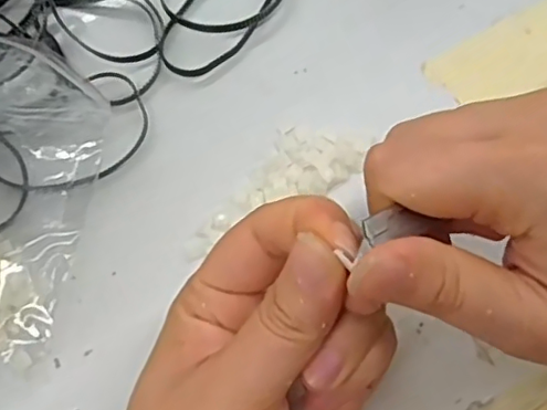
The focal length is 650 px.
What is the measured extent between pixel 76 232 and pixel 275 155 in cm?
8.8

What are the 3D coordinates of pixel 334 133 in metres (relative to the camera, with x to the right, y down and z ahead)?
(0.027, -0.032, 0.287)

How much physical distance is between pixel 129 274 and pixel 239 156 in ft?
0.220

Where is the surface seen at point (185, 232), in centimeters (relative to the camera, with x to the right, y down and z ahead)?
(-3.7, 1.1, 28.1)

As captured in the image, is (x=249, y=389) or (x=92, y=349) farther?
(x=92, y=349)

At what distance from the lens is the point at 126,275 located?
278mm

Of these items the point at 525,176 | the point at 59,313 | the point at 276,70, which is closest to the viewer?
the point at 525,176

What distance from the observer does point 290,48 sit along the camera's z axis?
0.302 m

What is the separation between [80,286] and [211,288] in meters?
0.093

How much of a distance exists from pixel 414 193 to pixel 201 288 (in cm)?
7.4

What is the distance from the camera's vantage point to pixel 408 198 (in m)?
0.175

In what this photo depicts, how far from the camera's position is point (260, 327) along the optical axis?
178 millimetres

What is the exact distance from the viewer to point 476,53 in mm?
294

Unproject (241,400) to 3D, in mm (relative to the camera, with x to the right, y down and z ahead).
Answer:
(-8, 51, 178)

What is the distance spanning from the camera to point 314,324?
176 millimetres

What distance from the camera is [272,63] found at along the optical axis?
0.300 m

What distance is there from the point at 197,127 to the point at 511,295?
166 millimetres

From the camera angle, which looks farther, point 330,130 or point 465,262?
point 330,130

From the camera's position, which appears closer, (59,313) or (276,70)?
(59,313)

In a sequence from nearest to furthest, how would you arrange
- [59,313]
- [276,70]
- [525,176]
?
[525,176] < [59,313] < [276,70]

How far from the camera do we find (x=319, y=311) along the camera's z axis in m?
0.174

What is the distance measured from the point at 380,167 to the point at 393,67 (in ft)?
0.431

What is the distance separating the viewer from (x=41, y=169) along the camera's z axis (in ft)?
0.937
